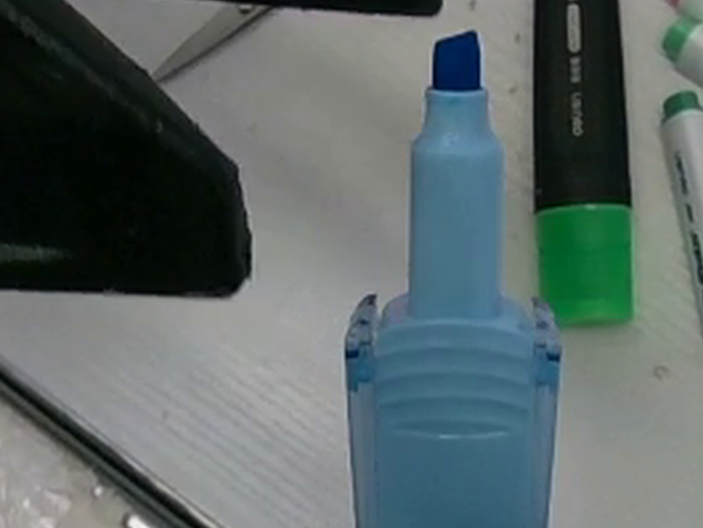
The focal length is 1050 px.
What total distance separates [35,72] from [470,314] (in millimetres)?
59

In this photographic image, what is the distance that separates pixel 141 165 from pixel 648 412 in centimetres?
23.2

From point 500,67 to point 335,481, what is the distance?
133 millimetres

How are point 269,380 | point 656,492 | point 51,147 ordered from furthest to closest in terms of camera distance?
point 269,380 > point 656,492 > point 51,147

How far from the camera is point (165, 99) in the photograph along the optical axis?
0.089 m

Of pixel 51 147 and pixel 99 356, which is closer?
pixel 51 147

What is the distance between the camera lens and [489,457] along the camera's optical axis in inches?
4.92

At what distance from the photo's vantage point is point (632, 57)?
309 mm

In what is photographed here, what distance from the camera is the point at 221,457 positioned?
321mm

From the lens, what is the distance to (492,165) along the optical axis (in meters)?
0.122

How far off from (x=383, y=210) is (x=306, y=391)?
5.9cm

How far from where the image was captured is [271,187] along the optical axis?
33.4cm

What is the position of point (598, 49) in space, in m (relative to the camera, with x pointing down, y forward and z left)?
(-0.060, 0.300, -0.070)

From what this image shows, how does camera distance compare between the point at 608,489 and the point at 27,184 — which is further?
the point at 608,489

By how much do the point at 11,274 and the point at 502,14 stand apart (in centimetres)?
25.6

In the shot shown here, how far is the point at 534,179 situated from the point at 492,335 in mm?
186

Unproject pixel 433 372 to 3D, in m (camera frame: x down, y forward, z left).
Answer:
(0.013, 0.123, -0.010)

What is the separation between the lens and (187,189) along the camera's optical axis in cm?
8.6

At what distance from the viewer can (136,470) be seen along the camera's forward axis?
1.074 feet

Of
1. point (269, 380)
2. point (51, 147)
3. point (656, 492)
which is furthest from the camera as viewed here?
point (269, 380)

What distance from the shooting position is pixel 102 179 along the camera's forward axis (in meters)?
0.085

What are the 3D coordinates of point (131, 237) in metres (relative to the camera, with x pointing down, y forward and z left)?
(-0.002, 0.087, 0.017)

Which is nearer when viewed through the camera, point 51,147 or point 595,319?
point 51,147
